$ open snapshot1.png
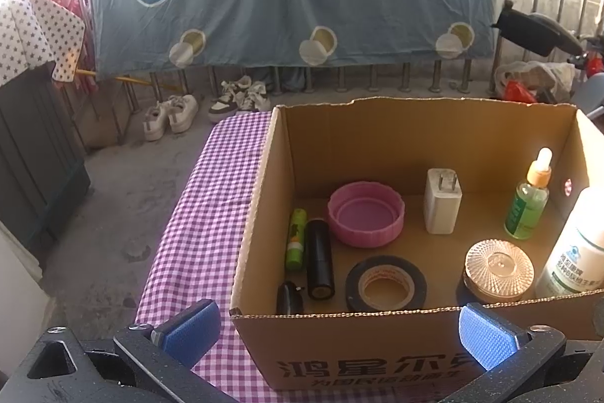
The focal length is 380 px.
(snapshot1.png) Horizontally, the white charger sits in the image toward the right.
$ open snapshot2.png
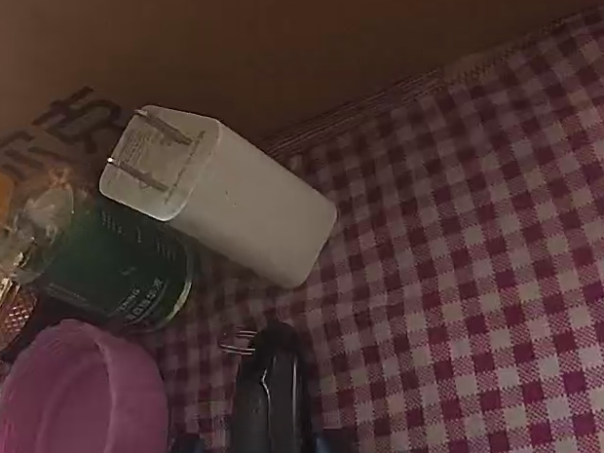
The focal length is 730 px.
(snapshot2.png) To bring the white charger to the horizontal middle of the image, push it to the right.
